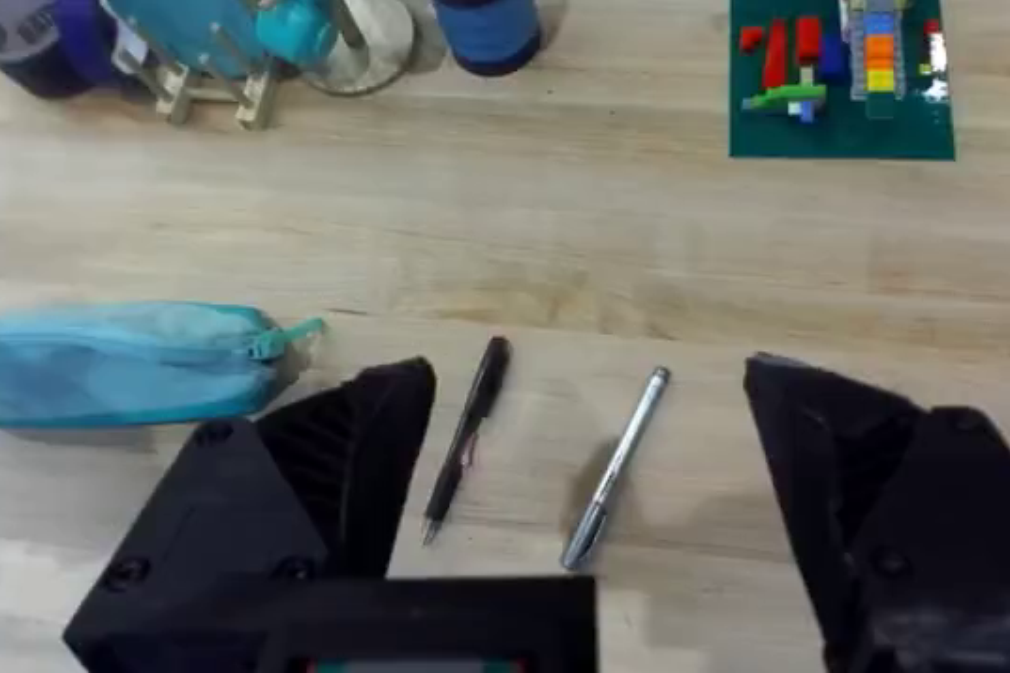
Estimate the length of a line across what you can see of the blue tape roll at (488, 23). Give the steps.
True span ≈ 7.1 cm
Opposite edges: (444, 35), (538, 35)
Span in the image = 538 - 444 = 94 px
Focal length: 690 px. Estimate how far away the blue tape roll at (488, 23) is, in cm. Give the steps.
Depth = focal length × true span / span in the image = 690 × 7.1 / 94 = 52.1 cm
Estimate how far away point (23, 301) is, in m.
0.52
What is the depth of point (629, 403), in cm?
46.0
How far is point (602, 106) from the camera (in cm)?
53.0
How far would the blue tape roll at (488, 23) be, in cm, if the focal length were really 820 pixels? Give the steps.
Depth = focal length × true span / span in the image = 820 × 7.1 / 94 = 61.9 cm
